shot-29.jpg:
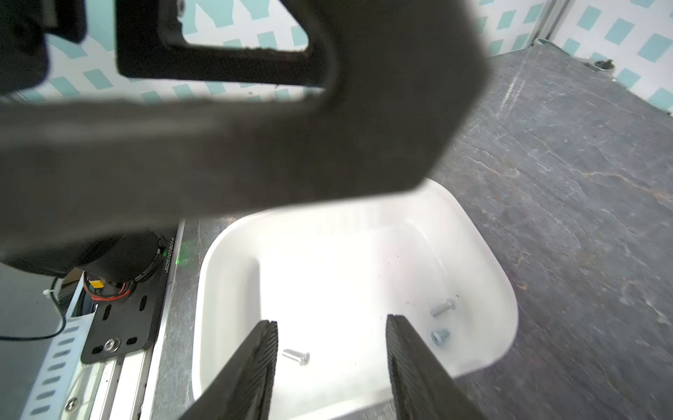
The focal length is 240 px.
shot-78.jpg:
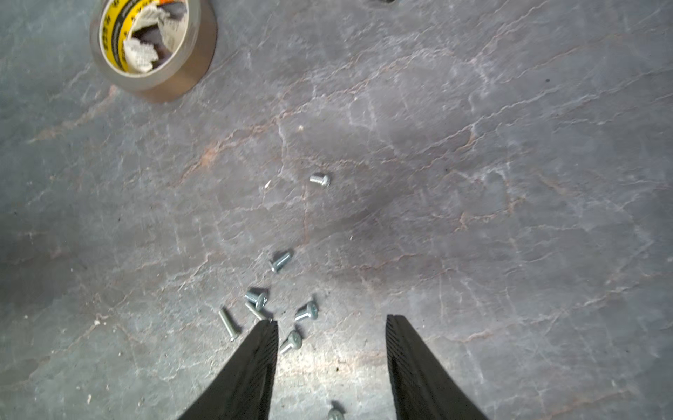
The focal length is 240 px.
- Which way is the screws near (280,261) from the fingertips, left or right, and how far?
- Estimate: 1.5 in left.
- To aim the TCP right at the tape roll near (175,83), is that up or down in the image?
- Up, in the image.
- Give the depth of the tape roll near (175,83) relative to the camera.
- The depth is 7.4 in.
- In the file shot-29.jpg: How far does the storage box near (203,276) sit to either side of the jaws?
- About 4.5 in left.
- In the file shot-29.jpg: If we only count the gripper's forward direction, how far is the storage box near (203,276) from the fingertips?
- 3.7 in along the approach axis.
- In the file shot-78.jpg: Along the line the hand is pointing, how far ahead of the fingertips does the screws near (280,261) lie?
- It's 2.8 in.
